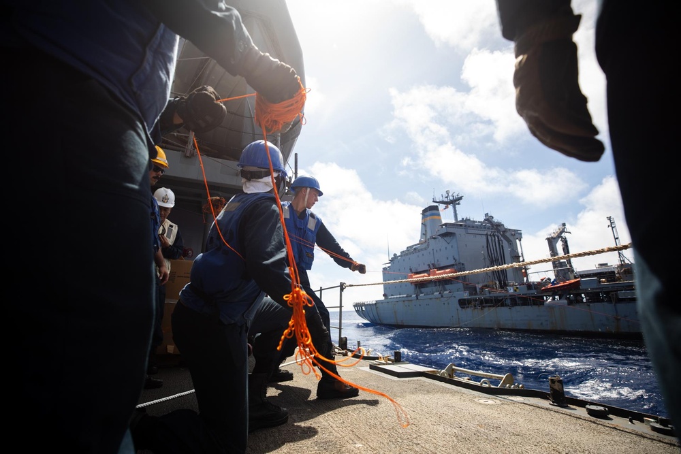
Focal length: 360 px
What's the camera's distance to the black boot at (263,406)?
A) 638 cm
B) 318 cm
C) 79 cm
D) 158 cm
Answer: D) 158 cm
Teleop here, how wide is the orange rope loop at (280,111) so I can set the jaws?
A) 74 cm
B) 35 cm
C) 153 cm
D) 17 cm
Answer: D) 17 cm
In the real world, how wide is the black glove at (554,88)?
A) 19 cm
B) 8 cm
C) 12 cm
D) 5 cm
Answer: C) 12 cm
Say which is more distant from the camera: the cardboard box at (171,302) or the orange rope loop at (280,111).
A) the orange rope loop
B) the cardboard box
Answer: B) the cardboard box
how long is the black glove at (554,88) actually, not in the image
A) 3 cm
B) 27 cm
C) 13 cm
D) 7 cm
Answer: B) 27 cm
